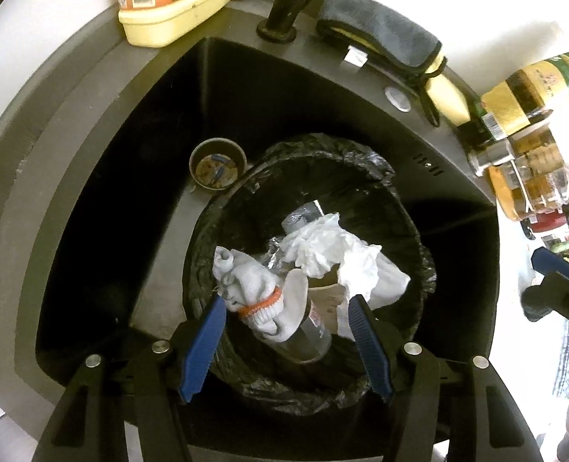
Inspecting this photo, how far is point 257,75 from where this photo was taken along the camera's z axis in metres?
0.21

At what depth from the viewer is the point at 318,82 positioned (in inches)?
7.88

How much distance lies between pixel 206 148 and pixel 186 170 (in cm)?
4.0

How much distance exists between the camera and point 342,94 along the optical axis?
20.5cm

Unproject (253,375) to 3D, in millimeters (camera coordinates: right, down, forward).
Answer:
(-24, 108, 161)

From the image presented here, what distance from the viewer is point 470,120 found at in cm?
22.9

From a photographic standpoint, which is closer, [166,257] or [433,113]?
[433,113]

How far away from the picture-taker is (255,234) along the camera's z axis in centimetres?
30.3

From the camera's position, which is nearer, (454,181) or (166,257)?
(454,181)

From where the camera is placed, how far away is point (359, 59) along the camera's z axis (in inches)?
8.16

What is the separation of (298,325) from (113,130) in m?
0.23

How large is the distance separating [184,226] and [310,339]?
209 mm

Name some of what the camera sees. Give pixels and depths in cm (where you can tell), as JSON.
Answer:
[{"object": "drain strainer", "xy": [218, 165], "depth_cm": 33.3}, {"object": "clear bottle", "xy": [308, 339]}, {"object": "orange band", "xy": [262, 304]}, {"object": "black sink", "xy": [100, 195], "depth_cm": 13.8}, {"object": "crumpled tissue", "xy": [328, 251], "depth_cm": 23.7}, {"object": "trash bin", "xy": [328, 147], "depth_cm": 24.1}]

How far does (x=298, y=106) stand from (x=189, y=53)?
12.3cm

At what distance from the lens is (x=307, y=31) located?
0.21m

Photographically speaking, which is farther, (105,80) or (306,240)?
(306,240)

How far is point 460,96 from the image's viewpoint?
9.08 inches

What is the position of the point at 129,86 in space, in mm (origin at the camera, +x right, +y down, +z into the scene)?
(-120, -112, 138)
